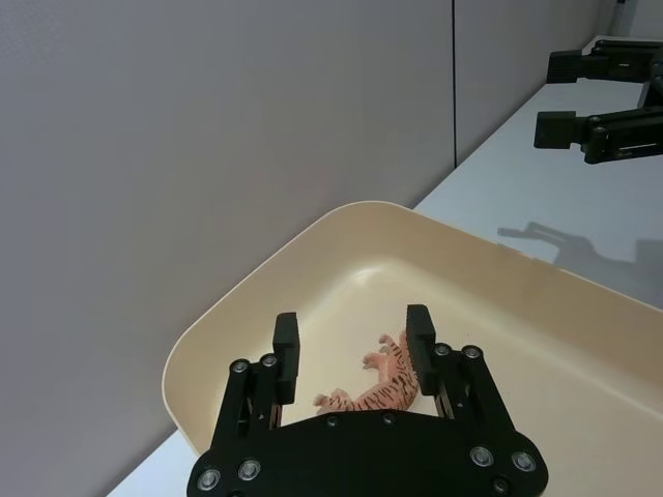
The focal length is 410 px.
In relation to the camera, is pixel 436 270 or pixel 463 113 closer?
pixel 436 270

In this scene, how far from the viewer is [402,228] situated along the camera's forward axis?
1.247 feet

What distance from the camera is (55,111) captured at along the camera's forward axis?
0.192 m

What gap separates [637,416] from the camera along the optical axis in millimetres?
283

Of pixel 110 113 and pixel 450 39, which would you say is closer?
pixel 110 113

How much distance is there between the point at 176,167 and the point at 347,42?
16.1 centimetres

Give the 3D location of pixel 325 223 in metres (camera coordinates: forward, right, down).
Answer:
(0.355, -0.004, -0.024)

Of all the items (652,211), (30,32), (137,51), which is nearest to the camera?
(30,32)

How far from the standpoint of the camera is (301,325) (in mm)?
366

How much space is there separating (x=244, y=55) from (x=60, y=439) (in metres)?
0.280

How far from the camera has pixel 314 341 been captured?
35.8cm

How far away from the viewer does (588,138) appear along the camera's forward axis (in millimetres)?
227

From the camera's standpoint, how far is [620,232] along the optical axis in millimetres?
422

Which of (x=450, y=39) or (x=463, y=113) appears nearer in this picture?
(x=450, y=39)

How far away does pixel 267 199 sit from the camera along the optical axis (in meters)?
0.316

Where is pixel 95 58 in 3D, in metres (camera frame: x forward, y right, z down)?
(0.196, -0.114, -0.093)

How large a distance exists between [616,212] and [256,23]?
1.374 ft

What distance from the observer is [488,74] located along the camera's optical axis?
478 mm

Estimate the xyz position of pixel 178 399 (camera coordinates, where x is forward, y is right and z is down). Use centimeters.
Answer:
(27.0, -10.1, 9.9)

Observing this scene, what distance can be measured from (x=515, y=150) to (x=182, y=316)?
0.457m

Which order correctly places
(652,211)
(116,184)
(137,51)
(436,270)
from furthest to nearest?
1. (652,211)
2. (436,270)
3. (116,184)
4. (137,51)

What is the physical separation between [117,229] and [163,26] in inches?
4.53

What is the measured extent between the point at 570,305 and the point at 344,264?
190 mm
